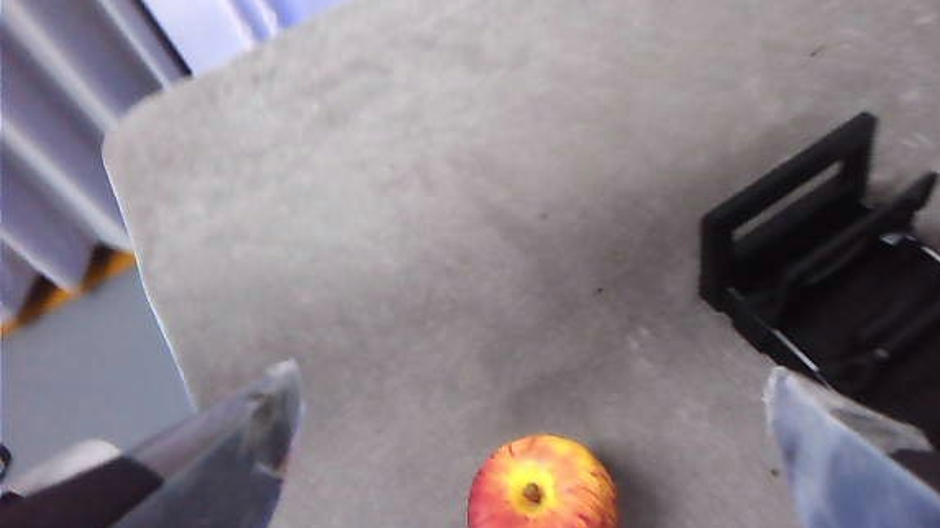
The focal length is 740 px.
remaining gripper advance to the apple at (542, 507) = 5.9 inches.
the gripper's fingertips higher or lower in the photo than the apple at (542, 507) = Higher.
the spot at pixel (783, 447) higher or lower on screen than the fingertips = Lower.
